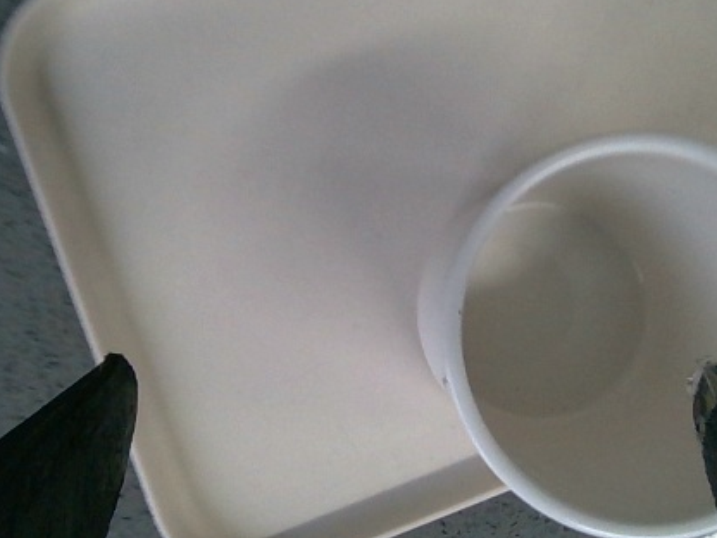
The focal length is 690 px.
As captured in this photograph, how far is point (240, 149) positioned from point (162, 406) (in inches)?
3.62

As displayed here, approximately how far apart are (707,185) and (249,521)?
175 mm

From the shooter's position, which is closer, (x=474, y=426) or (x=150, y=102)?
(x=474, y=426)

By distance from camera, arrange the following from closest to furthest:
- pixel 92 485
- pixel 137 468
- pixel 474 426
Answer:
1. pixel 92 485
2. pixel 474 426
3. pixel 137 468

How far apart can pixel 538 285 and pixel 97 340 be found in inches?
5.85

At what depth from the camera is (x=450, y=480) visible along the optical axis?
23.5 centimetres

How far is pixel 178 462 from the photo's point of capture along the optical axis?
0.234 m

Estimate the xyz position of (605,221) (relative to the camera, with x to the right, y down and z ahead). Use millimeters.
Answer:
(84, -16, 235)

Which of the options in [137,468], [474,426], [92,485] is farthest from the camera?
[137,468]

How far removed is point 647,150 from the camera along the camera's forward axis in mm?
156

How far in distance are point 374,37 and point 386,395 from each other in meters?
0.125

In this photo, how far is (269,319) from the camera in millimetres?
237

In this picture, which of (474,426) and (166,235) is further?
(166,235)

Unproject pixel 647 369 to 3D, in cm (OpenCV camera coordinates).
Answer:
(9.5, 3.3, 23.0)

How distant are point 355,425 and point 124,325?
3.38 inches

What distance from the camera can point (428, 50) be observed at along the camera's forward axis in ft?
0.790

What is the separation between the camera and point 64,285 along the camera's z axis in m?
0.236

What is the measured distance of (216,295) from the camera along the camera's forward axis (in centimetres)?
23.7

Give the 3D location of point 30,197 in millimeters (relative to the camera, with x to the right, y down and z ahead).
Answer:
(-115, -25, 237)

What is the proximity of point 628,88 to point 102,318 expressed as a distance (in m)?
0.199

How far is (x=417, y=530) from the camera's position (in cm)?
24.0

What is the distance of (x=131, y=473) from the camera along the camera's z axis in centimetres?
23.5
